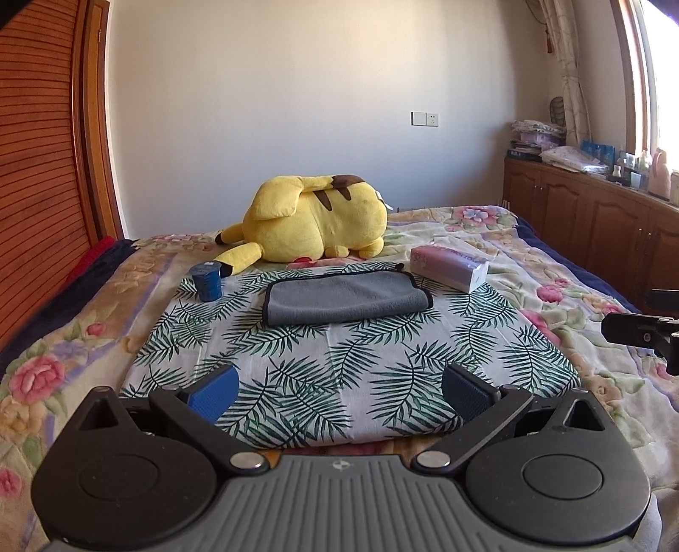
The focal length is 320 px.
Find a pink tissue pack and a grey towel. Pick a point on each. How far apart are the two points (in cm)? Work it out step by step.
Pink tissue pack: at (456, 269), depth: about 60.5 cm
Grey towel: at (333, 297), depth: about 58.3 cm
Offset in the image plane: about 25.1 cm
Depth offset = 60.5 - 58.3 = 2.2 cm
Distance = sqrt(offset in the image plane^2 + depth offset^2) = sqrt(25.1^2 + 2.2^2) = 25.2 cm
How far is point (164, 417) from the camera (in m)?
0.07
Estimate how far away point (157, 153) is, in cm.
150.0
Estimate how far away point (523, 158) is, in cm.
158.5
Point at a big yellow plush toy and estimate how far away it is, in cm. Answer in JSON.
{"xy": [296, 217], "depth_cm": 77.0}
